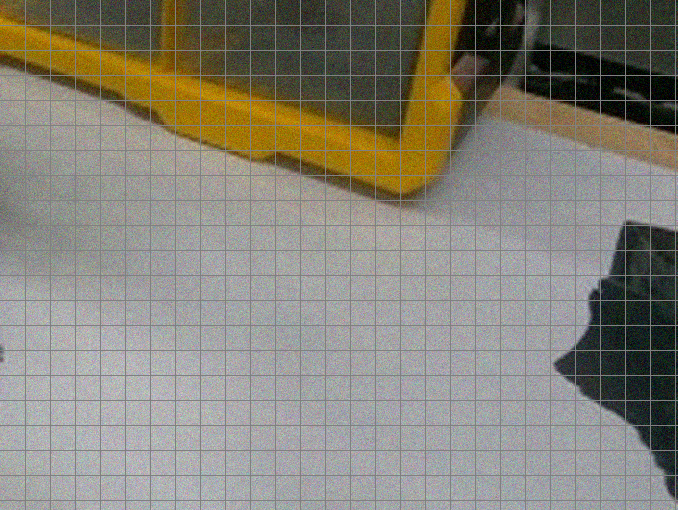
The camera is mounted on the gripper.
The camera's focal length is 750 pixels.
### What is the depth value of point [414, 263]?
29.4 centimetres

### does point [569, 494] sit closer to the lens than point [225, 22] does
yes

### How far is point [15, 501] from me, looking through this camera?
18.2 centimetres

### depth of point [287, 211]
30.7 centimetres

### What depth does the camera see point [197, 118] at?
33.5 centimetres

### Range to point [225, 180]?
31.9 centimetres

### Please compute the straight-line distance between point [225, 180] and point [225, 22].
7.0 centimetres

